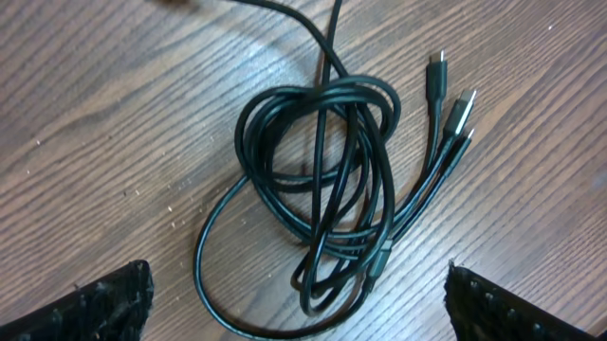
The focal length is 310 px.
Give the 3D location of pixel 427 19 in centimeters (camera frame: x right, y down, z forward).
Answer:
(8.2, -10.1, 20.4)

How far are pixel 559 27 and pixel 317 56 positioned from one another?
173mm

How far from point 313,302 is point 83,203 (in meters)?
0.17

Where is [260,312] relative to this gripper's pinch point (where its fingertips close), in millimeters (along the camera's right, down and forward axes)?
(-30, 65, 120)

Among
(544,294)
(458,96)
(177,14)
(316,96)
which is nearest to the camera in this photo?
(316,96)

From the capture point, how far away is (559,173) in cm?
22.7

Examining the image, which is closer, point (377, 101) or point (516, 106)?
point (377, 101)

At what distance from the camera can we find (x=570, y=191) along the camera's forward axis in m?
0.23

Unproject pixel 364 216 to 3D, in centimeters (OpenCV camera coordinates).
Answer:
(4.1, 3.1, 21.0)

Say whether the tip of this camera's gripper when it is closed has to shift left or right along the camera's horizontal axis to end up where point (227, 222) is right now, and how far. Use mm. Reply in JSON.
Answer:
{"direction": "left", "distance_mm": 51}

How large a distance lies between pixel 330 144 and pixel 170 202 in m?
0.11

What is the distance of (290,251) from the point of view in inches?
8.37

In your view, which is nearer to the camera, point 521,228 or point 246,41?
point 246,41

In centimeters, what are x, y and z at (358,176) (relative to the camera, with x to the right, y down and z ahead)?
(3.7, 0.4, 21.2)

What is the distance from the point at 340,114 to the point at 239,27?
0.09m

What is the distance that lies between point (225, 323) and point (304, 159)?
0.399 ft

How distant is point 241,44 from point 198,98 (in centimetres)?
4.4

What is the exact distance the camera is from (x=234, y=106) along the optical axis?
0.650 feet

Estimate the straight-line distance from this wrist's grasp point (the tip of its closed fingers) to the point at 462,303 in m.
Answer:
0.05

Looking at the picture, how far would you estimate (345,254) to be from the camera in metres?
0.20

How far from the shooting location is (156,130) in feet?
0.64

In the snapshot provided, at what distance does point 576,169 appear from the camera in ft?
0.75

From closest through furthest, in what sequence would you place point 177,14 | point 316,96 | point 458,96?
1. point 316,96
2. point 177,14
3. point 458,96

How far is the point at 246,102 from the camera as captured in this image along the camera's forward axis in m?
0.20

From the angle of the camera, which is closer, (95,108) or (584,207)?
(95,108)

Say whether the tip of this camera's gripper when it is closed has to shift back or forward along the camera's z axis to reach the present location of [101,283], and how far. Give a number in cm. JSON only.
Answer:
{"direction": "back", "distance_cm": 2.1}

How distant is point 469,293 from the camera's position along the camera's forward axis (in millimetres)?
84
